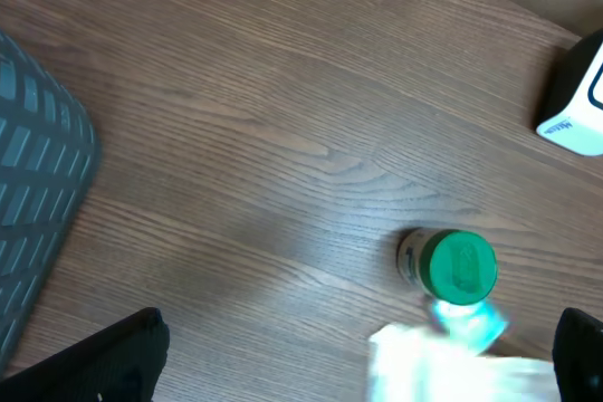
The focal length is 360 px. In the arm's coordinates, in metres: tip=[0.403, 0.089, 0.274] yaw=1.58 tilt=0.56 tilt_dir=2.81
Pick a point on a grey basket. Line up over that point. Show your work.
Grey basket: pixel (41, 139)
Where the gripper would land: (286, 254)
Offset right in the picture ≈ -0.158 m
Offset up in the picture ≈ 0.080 m
Picture right, in the arm's axes = (cos(yaw), sin(yaw)) = (cos(1.58), sin(1.58)) = (-0.009, 1.000)
Picture up, in the arm's axes = (-sin(yaw), cos(yaw)) = (-1.000, -0.009)
Move = offset right · picture right + offset up · picture up = -0.158 · (-0.009, 1.000) + 0.080 · (-1.000, -0.009) = (-0.079, -0.159) m
Goal = tip + move = (0.403, 0.089) + (-0.079, -0.159) = (0.324, -0.070) m
Distance to move = √((-0.079)² + (-0.159)²) = 0.178 m
Lined up before the move (within 0.02 m)? 0.178 ≥ 0.02, so no
